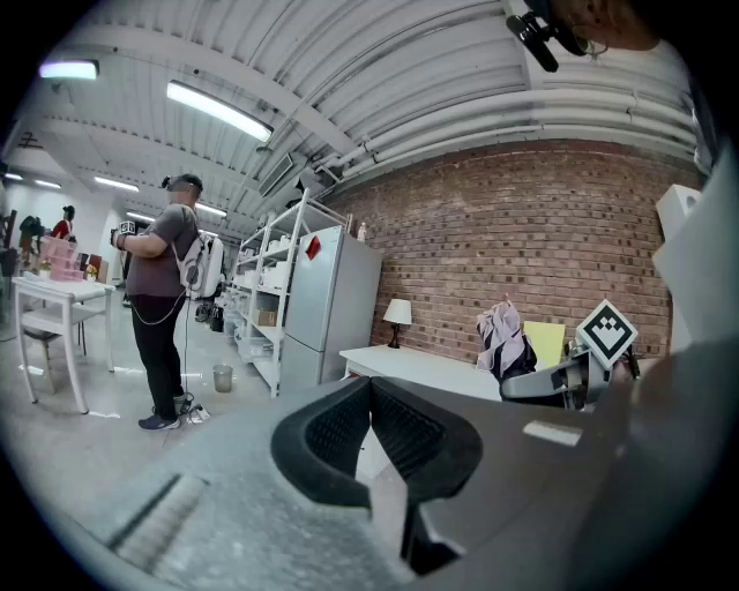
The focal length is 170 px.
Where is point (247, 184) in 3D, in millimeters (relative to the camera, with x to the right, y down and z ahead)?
(-2074, -1859, 2310)

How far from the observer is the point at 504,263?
0.986 m

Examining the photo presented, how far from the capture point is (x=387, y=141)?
1.270m

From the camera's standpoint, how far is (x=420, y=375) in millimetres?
769

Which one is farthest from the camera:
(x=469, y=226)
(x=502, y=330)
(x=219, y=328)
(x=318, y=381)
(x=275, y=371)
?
(x=219, y=328)

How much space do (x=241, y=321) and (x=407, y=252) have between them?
7.735 ft

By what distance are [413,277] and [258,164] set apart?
2.816 metres

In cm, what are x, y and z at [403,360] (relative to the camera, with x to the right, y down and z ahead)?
(19.4, 39.4, 97.7)

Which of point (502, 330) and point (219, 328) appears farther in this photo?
point (219, 328)

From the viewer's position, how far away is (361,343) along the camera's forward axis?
1.394 metres

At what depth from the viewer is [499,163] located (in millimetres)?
1020

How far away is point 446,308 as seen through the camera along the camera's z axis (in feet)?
3.887

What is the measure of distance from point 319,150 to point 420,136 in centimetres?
135.3

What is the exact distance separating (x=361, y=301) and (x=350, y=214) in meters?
1.106

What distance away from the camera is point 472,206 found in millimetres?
1148

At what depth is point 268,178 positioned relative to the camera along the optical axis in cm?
208.6

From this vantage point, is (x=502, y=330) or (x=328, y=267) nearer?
(x=502, y=330)

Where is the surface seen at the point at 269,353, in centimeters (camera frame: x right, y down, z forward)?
(-113.2, 67.8, 175.0)

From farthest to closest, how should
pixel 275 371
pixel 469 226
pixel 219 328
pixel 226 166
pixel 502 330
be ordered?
pixel 219 328, pixel 226 166, pixel 275 371, pixel 469 226, pixel 502 330

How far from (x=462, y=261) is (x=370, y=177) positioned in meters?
1.533

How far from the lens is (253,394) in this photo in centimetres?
133.1

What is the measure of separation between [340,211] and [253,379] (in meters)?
2.250

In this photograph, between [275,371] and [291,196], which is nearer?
[275,371]
